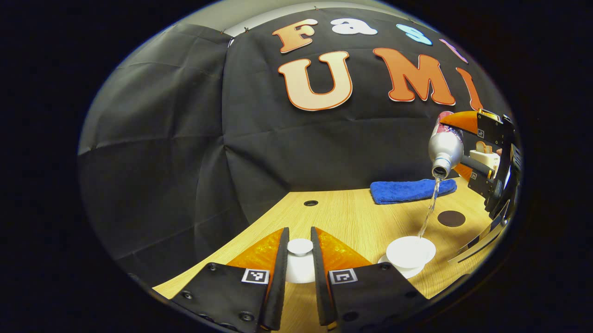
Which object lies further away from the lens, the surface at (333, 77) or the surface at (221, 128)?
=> the surface at (221, 128)
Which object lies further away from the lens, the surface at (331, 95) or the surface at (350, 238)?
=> the surface at (331, 95)
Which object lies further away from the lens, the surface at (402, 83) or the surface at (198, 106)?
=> the surface at (198, 106)
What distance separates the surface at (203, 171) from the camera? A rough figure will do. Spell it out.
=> fifty-two centimetres
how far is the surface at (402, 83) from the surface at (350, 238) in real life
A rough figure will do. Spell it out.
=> sixty-five centimetres
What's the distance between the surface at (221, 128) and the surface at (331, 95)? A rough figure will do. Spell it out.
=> fifty-one centimetres
